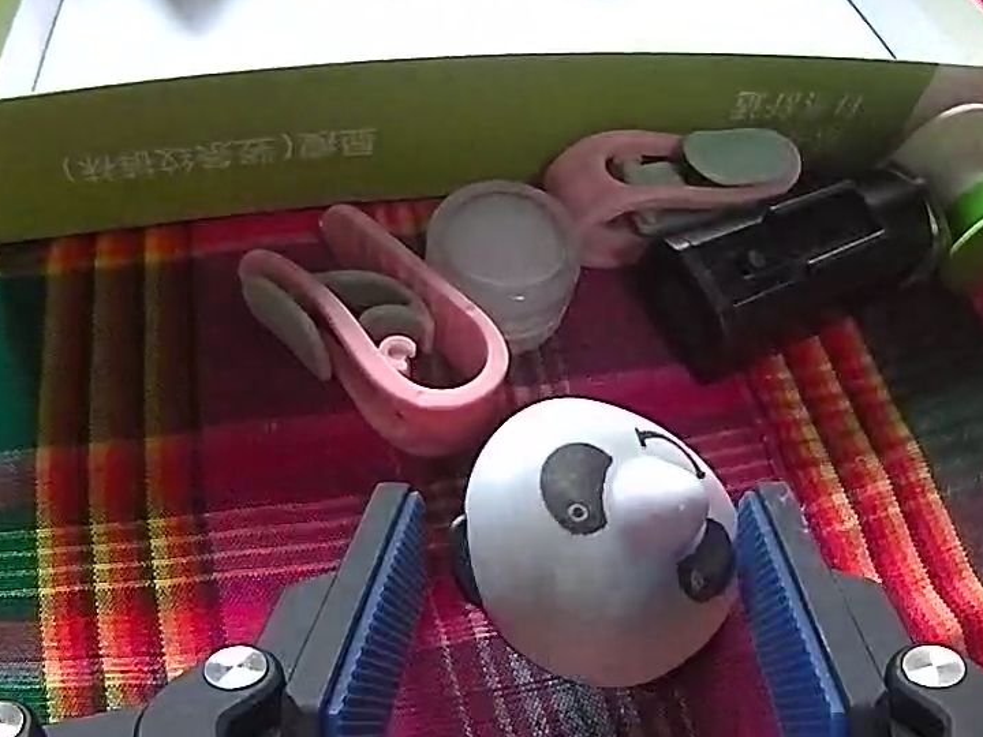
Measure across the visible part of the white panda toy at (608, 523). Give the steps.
True size: about 3.8 cm
Endpoints: (538, 665), (658, 425)
Size in pixels = sqrt((658 - 538)^2 + (665 - 425)^2) = 268 px
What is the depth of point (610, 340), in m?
0.155
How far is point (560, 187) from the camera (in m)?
0.156
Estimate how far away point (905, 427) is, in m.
0.156
